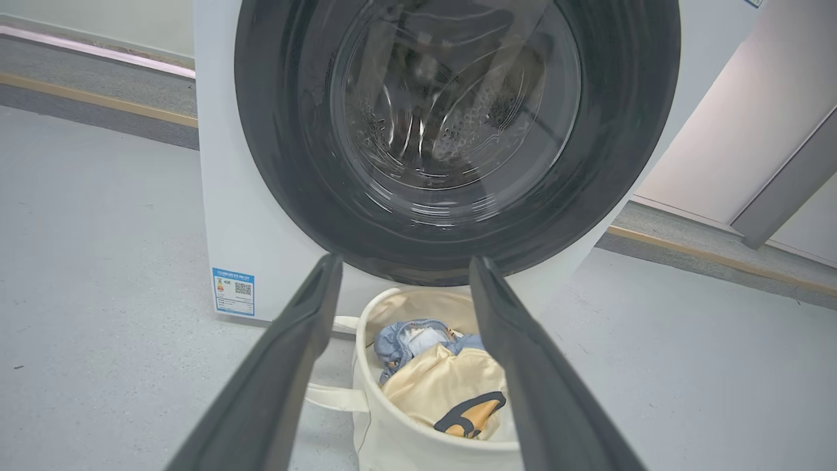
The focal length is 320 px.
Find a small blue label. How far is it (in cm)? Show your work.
Location: (233, 285)
Opposite edges: (214, 291), (254, 291)
Span in the image = 254 - 214 = 40 px
Real span: about 6.8 cm
Depth = focal length * real span / span in the image = 320 * 6.8 / 40 = 54.4 cm
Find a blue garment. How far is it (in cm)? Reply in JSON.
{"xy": [393, 350], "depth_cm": 47.3}
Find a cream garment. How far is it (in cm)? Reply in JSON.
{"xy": [446, 390], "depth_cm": 40.5}
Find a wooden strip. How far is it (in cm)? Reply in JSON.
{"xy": [184, 122], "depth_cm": 103.3}
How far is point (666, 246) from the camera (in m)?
1.39
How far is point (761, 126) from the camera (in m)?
1.49
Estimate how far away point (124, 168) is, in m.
0.89
